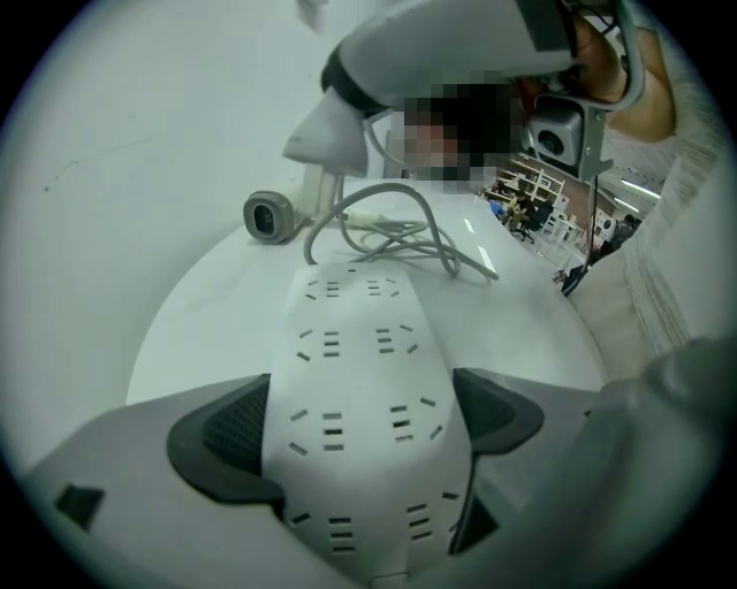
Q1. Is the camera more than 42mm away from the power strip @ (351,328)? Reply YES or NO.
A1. YES.

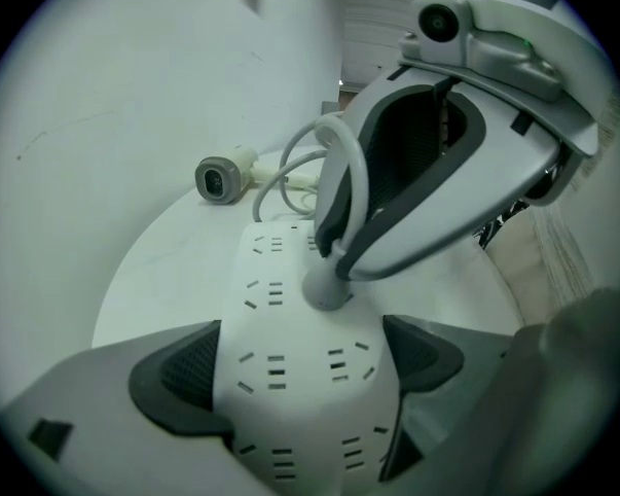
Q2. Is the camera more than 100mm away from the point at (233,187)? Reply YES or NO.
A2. YES.

